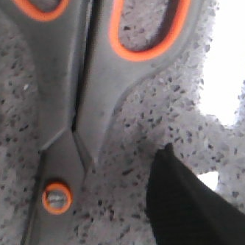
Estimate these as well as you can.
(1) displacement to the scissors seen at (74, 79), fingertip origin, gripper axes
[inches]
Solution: 0.0 inches to the right, 1.0 inches up and 0.6 inches forward.
